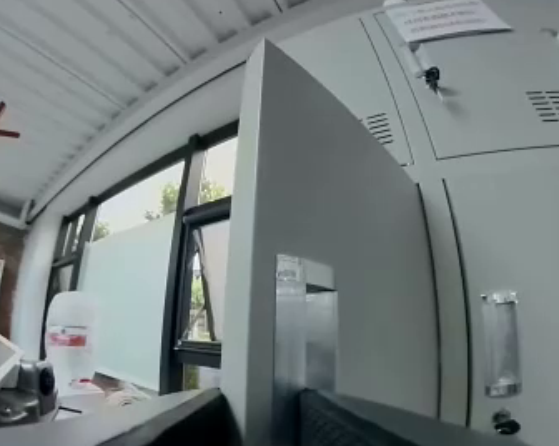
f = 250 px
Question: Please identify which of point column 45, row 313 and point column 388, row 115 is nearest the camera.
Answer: Point column 388, row 115

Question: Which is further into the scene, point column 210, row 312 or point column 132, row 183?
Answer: Point column 132, row 183

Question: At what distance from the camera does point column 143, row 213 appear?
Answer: 1.97 metres

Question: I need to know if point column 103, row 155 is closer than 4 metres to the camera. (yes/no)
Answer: Yes

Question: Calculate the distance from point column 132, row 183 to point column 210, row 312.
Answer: 1.57 metres

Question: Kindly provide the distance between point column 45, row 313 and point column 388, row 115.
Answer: 3.90 metres

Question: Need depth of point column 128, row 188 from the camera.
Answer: 2.25 metres

